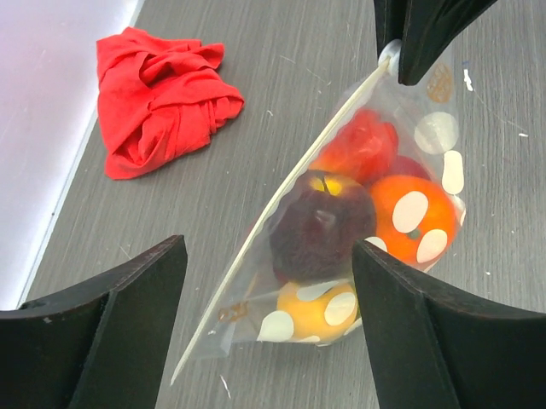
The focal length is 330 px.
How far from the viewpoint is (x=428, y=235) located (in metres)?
0.235

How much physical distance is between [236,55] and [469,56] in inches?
12.69

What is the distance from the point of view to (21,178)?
1.586ft

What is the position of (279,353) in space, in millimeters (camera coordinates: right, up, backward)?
(6, -156, -354)

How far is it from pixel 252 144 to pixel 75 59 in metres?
0.353

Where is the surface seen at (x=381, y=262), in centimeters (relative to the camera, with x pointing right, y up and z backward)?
(3.6, -1.9, -11.1)

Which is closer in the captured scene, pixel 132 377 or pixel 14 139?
pixel 132 377

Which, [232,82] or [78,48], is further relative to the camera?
[78,48]

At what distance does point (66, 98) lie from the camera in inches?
21.14

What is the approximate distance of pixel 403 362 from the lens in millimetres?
91

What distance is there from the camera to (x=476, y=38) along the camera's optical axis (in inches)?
16.33

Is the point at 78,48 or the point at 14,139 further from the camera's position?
the point at 78,48

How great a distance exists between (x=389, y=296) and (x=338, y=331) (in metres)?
0.170

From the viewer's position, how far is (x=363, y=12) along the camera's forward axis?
47.8 cm

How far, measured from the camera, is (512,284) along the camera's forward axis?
317 millimetres

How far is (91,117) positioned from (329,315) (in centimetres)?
53.0

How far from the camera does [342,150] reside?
19.7 centimetres
